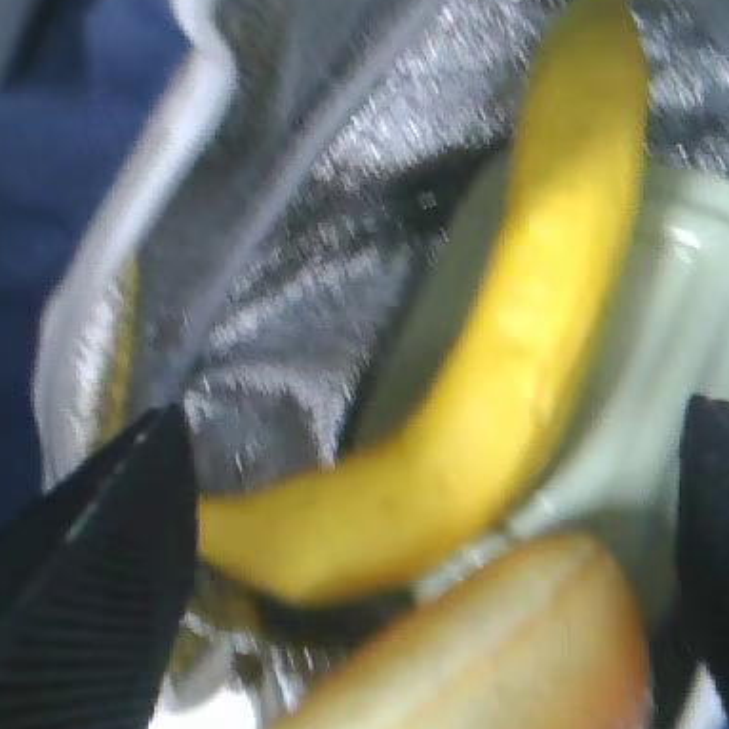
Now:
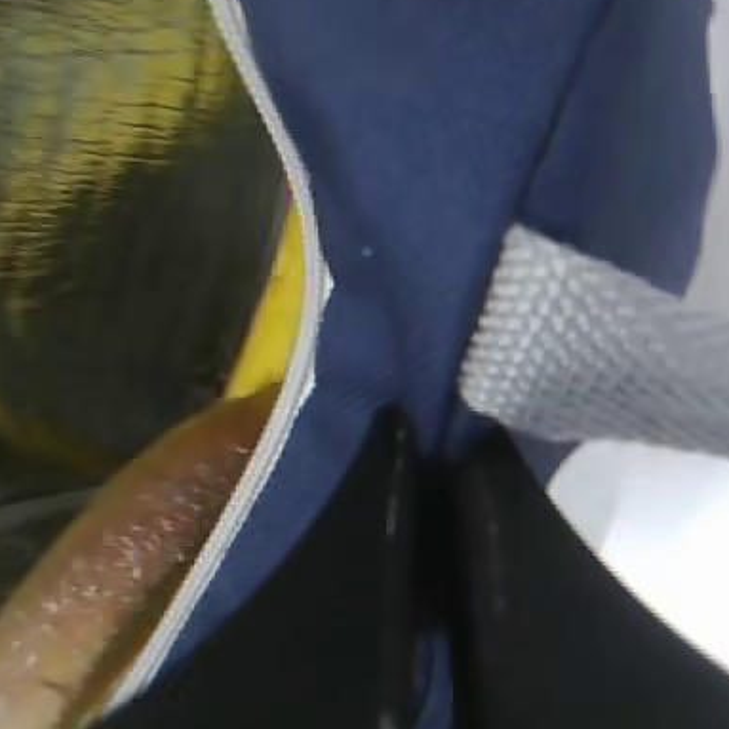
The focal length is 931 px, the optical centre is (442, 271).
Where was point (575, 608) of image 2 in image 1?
on the gripper
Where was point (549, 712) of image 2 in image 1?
on the gripper
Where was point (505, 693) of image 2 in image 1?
on the gripper
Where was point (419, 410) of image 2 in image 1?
moved
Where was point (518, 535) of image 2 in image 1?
on the gripper
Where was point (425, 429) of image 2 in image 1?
on the gripper
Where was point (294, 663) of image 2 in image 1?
on the gripper
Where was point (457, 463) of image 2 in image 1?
on the gripper
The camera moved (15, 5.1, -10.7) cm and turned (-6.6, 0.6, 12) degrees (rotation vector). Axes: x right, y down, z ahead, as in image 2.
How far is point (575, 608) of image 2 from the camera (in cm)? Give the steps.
Same point in image 1: it moves with the camera, so can't triangulate
Depth ≈ 7.5 cm
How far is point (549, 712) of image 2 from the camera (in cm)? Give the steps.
Same point in image 1: it moves with the camera, so can't triangulate
Depth ≈ 6.0 cm
